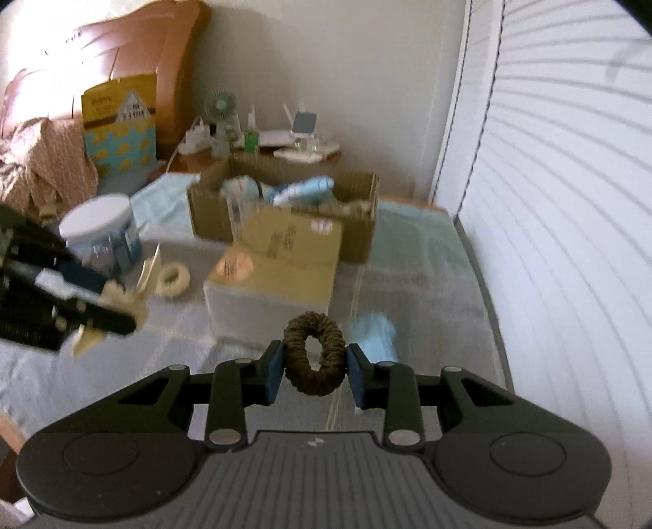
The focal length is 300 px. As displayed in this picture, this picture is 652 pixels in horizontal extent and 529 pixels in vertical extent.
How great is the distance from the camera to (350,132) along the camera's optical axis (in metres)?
0.940

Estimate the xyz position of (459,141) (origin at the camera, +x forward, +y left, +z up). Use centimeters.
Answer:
(68.1, -37.8, 36.3)

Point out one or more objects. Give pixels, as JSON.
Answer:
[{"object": "brown scrunchie", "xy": [313, 352]}]

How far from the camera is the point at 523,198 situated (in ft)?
0.908

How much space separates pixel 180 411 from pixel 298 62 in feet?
3.487

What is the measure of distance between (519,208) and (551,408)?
22.4 centimetres

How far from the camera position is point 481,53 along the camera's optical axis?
48.6 centimetres

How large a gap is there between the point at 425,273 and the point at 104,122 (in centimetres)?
93.7

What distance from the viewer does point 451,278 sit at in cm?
33.3

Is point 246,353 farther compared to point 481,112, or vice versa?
point 481,112

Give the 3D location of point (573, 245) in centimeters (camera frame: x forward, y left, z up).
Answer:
(18.1, -21.0, 2.7)

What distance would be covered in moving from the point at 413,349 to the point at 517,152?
27.8 cm

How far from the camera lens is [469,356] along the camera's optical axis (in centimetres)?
24.8

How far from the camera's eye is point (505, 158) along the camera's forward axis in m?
0.328

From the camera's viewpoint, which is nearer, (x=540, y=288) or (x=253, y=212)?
(x=540, y=288)

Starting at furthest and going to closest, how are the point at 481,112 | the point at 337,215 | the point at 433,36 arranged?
1. the point at 433,36
2. the point at 481,112
3. the point at 337,215

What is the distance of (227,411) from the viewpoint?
2.61 inches

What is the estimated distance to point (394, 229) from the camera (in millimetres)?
419
